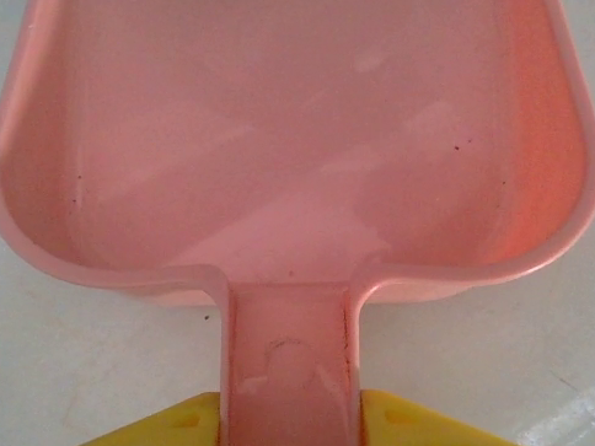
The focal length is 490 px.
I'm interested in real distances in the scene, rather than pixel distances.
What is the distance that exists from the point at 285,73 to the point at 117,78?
0.170 ft

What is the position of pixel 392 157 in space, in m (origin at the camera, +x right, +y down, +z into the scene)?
(0.028, -0.019, 0.142)

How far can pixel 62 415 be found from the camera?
0.135 metres

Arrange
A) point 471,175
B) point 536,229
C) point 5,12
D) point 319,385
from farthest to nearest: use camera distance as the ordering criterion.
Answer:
point 5,12, point 471,175, point 536,229, point 319,385

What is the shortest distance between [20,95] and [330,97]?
8.4cm

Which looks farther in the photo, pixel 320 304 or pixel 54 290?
pixel 54 290

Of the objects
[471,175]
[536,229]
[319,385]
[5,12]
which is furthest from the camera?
[5,12]

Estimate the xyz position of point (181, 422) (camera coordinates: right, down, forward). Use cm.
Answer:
(-2.0, 3.4, 8.0)

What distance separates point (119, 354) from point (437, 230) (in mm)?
98

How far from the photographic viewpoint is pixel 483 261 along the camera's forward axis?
13.3 cm

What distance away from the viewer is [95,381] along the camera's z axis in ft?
0.446

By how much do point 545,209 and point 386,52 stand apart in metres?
0.068

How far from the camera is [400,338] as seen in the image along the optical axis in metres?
0.133

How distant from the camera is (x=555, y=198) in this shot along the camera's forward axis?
11.6cm

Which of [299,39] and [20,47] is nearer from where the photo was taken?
[20,47]

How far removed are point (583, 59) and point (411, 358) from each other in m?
0.102

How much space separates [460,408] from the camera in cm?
12.9

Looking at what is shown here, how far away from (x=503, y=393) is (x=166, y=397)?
9.2 centimetres

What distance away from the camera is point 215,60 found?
0.496 feet

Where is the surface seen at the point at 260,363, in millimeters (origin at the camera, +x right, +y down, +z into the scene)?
(-7, 25, 87)

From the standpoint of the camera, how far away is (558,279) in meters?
0.134

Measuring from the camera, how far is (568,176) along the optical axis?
0.113m

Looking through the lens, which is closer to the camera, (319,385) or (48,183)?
(319,385)
